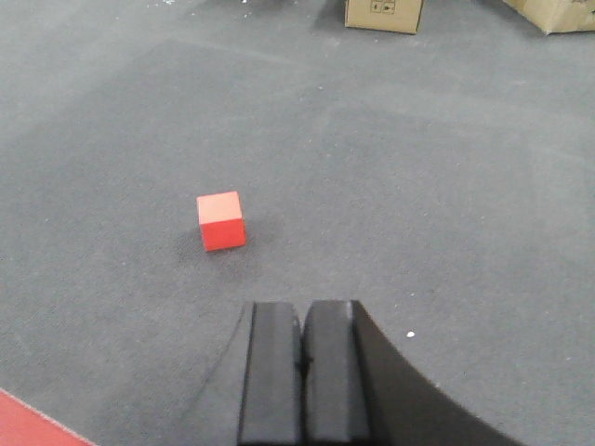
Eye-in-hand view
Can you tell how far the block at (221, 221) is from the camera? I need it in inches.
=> Its depth is about 14.9 in.
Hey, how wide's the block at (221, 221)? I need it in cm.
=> Approximately 3.6 cm.
